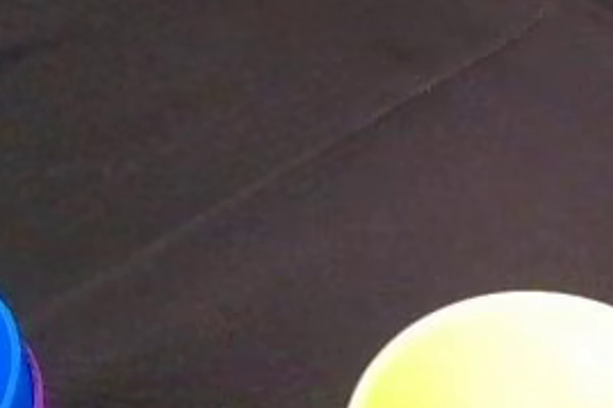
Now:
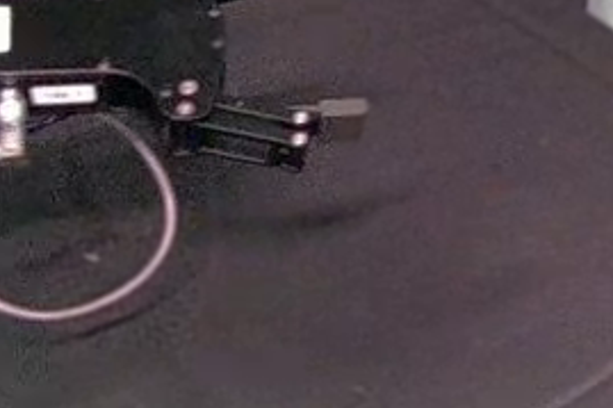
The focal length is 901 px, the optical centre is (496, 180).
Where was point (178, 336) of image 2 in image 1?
out of view
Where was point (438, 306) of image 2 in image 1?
[71, 141]
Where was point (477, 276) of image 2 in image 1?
[125, 106]
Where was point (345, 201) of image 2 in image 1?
out of view
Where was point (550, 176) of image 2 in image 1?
[235, 0]
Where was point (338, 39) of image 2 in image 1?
out of view
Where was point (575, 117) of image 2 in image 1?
out of view
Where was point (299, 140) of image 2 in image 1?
out of view
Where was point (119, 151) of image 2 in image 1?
out of view
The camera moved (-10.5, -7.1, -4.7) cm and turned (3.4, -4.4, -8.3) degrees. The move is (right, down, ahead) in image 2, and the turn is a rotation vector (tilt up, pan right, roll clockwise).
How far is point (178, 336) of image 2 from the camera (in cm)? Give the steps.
Match in image 1: out of view, so can't triangulate
Depth by eye ≈ 36.8 cm
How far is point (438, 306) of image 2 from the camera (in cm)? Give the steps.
Match in image 1: (71, 141)
Lens distortion: small
Corrected for the turn = (71, 141) rotated by (-3.4, 4.4, 8.3) degrees = (159, 141)
Shift in x = 159 - 438 = -279 px
Pixels from centre = 159 - 496 = -337 px
Depth = (focal length × move right - pixels from centre × move ahead) / shift = (901 × (-10.5) - (-337) × (-4.7)) / (-279) = (-9460.5 - 1583.9) / (-279) = -11044.4 / (-279) = 39.6 cm
